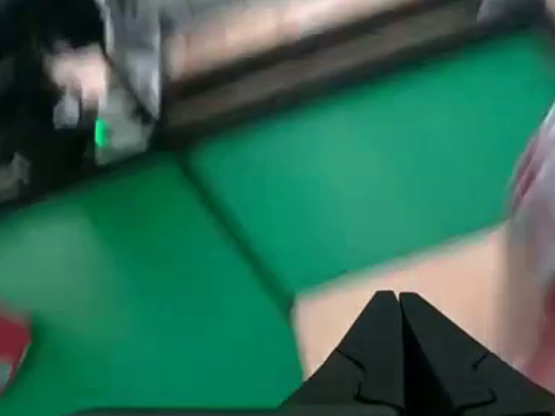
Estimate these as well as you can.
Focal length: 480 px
the surface at column 285, row 329 or the surface at column 430, row 78 nearer to camera
Answer: surface at column 285, row 329
the surface at column 328, row 298 or the surface at column 84, row 149 nearer to camera
Answer: surface at column 328, row 298
the surface at column 67, row 325 or the surface at column 359, row 264 nearer to camera
Answer: surface at column 359, row 264
distance from camera to the surface at column 163, row 291? Answer in inches. Leave out the unit.
Answer: 12.0
